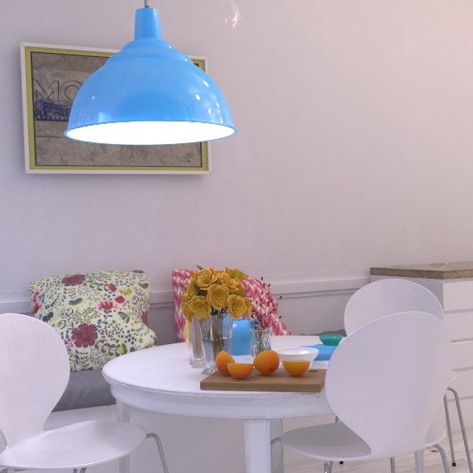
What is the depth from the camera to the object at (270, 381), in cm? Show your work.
Edges: (203, 378), (324, 380)
Physical size across the line of sight ≈ 35.7 cm
Size in pixels = √((324 - 203)² + (380 - 378)²) = 121 px
Focal length ≈ 730 px
Depth = focal length × physical size / size in pixels = 730 × 35.7 / 121 = 215.4 cm
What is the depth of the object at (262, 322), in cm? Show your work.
Edges: (249, 276), (259, 354)
Physical size across the line of sight ≈ 27.4 cm
Size in pixels = √((259 - 249)² + (354 - 276)²) = 79 px
Depth = focal length × physical size / size in pixels = 730 × 27.4 / 79 = 253.2 cm
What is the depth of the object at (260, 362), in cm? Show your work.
Edges: (216, 365), (311, 362)
Physical size across the line of sight ≈ 27.8 cm
Size in pixels = √((311 - 216)² + (365 - 362)²) = 95 px
Depth = focal length × physical size / size in pixels = 730 × 27.8 / 95 = 213.6 cm
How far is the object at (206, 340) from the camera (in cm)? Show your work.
Edges: (210, 315), (210, 372)
Physical size across the line of sight ≈ 19.3 cm
Size in pixels = 372 - 315 = 57 px
Depth = focal length × physical size / size in pixels = 730 × 19.3 / 57 = 247.2 cm
